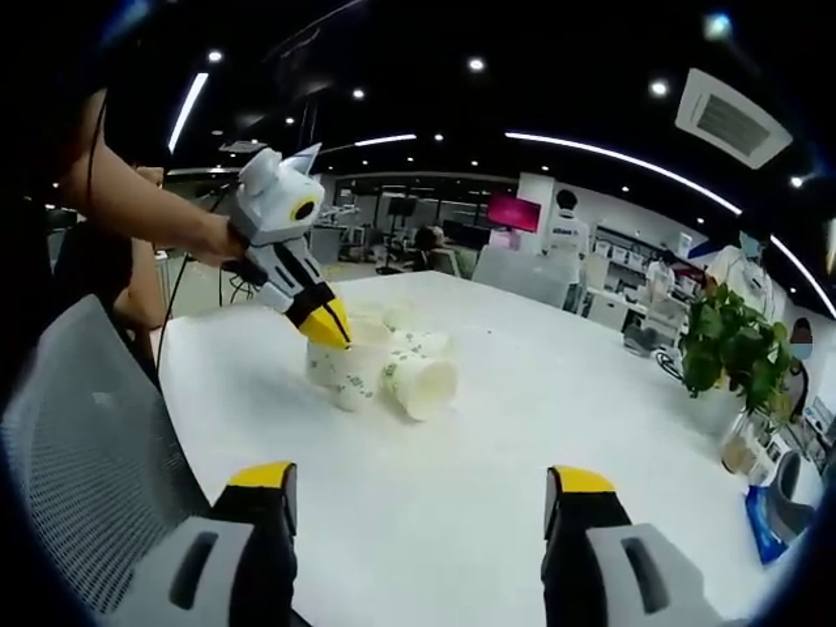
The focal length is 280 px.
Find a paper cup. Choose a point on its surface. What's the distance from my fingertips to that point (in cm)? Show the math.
Where the fingertips would meet: at (441, 448), depth ≈ 12.8 cm
Paper cup: at (422, 382), depth ≈ 29.8 cm
Ahead = object depth − fingertip depth = 29.8 − 12.8 = 17.0 cm
Right of the fingertips ≈ -0.7 cm
Down from the fingertips ≈ -0.5 cm
Total distance = √(ahead² + right² + down²) = √(17.0² + (-0.7)² + (-0.5)²) = 17.0 cm
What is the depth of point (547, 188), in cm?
421.5
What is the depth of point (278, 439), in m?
0.240
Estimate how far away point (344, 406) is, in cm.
30.7
